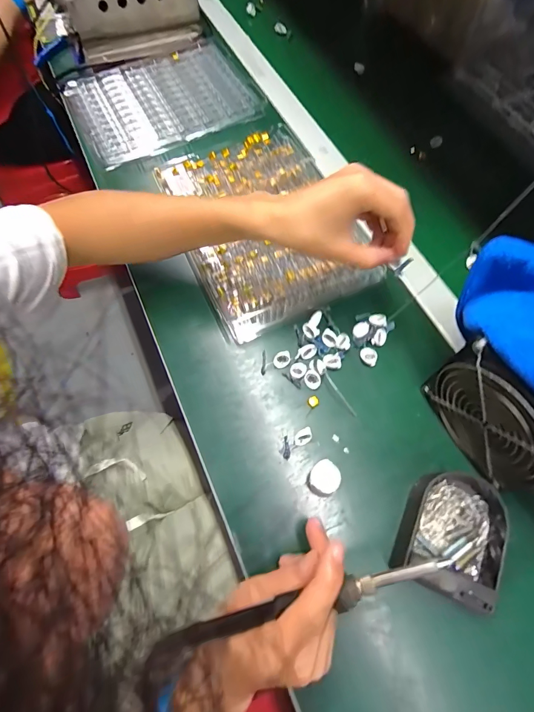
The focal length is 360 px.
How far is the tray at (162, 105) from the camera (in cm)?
56.9
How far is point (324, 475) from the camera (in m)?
0.327
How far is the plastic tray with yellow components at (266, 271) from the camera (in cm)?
45.8
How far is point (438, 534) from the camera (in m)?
0.295
